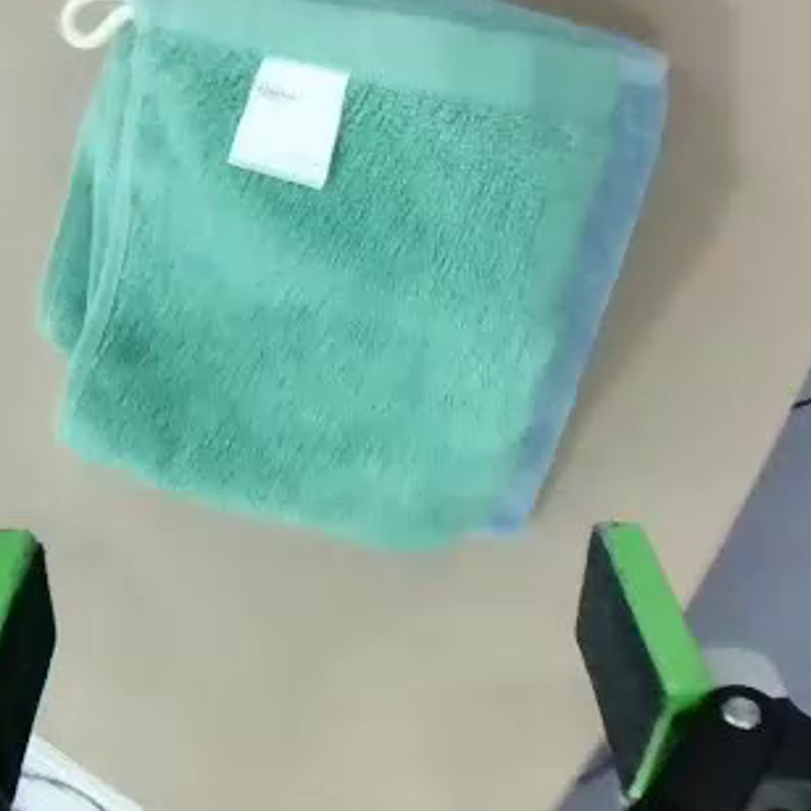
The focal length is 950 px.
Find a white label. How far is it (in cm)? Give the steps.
Location: (290, 125)
Endpoints: (275, 178), (304, 63)
Apparent size = sqrt((304 - 275)^2 + (178 - 63)^2) = 119 px
Physical size ≈ 3.3 cm
Depth = focal length * physical size / apparent size = 950 * 3.3 / 119 = 26.3 cm
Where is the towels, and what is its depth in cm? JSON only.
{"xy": [346, 280], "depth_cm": 26.7}
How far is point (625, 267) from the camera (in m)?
0.284
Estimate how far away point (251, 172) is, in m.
0.268
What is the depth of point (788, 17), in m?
0.231
